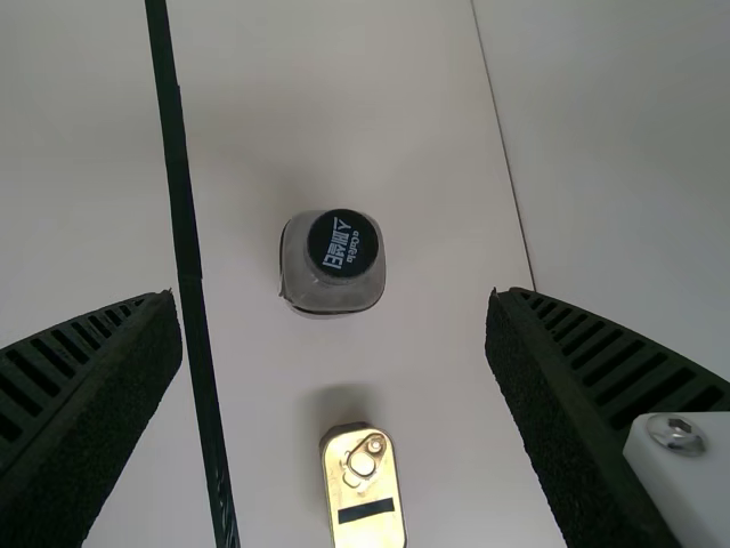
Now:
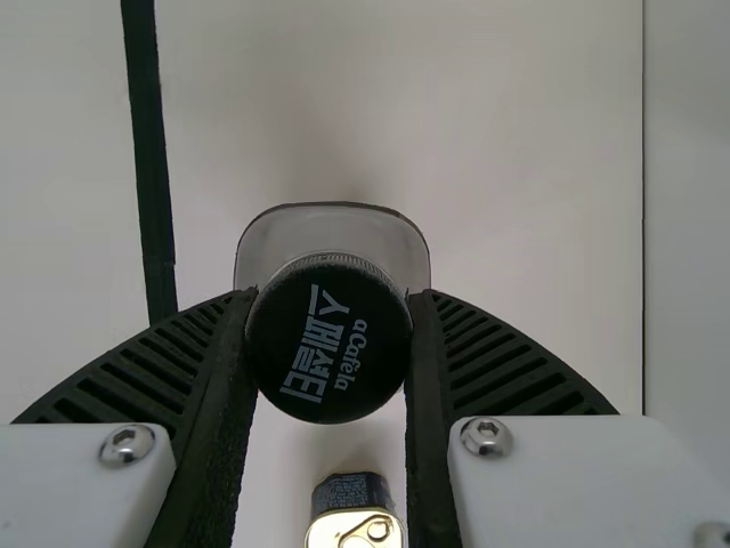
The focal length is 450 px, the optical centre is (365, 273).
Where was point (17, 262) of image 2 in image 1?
[80, 286]
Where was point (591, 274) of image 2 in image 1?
[494, 259]
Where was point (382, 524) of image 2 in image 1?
[378, 440]
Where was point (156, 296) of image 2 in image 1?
[189, 302]
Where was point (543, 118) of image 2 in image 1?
[444, 161]
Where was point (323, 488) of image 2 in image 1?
[328, 433]
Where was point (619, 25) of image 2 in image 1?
[481, 105]
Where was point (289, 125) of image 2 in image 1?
[278, 176]
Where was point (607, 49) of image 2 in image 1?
[476, 119]
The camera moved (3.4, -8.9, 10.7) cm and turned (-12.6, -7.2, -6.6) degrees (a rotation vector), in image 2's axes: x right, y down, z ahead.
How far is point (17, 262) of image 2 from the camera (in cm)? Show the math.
Match in image 1: (80, 286)
Lens distortion: small
Corrected for the turn = (80, 286) rotated by (12.6, 7.2, 6.6) degrees = (154, 160)
Shift in x = 154 - 17 = 137 px
Pixels from centre = 154 - 365 = -211 px
Depth = (focal length * move right - pixels from centre * move ahead) / shift = (450 * 3.4 - (-211) * 10.7) / 137 = (1530 - (-2257.7)) / 137 = 3787.7 / 137 = 27.6 cm
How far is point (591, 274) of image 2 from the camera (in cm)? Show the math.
Match in image 1: (494, 259)
Lens distortion: small
Corrected for the turn = (494, 259) rotated by (12.6, 7.2, 6.6) degrees = (570, 174)
Shift in y = 174 - 274 = -100 px
Pixels from centre = 174 - 273 = -99 px
Depth = (focal length * move down - pixels from centre * move ahead) / shift = (450 * (-8.9) - (-99) * 10.7) / (-100) = (-4005 - (-1059.3)) / (-100) = -2945.7 / (-100) = 29.5 cm
